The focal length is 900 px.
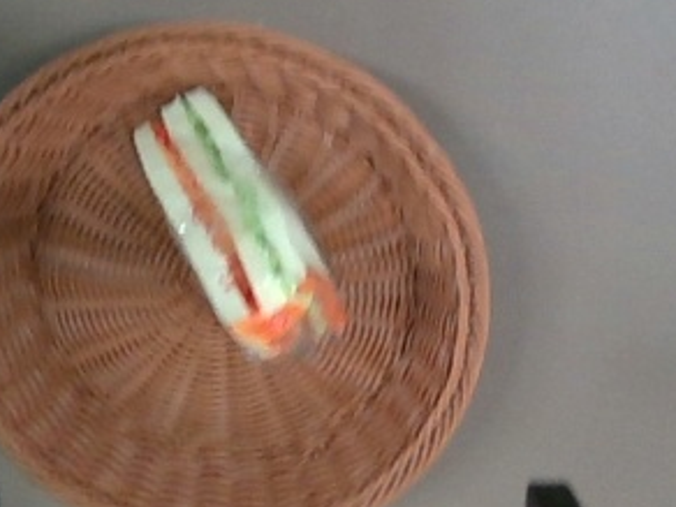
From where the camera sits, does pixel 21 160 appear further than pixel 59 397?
No

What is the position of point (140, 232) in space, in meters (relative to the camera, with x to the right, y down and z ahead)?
(-0.110, -0.012, 0.510)

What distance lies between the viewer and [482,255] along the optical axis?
0.454 meters

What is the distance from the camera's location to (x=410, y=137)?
441 millimetres

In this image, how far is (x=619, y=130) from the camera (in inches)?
19.07

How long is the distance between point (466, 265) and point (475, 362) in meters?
0.054

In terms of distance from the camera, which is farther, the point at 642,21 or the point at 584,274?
the point at 584,274

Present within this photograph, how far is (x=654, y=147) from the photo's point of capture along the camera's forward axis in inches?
19.12

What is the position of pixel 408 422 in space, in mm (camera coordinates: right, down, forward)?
(39, 92, 499)

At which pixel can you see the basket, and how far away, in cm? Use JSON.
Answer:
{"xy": [49, 397], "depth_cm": 52.7}

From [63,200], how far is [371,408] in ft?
0.689

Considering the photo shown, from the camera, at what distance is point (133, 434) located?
0.545 meters

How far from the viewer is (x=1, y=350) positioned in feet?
1.670

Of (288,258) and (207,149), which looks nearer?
(288,258)

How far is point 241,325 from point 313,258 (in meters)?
0.045

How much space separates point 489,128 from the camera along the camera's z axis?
1.606ft

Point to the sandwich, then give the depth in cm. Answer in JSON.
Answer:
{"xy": [239, 225], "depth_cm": 41.4}

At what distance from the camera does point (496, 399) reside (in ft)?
1.763

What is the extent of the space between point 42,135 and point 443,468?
30.2 centimetres
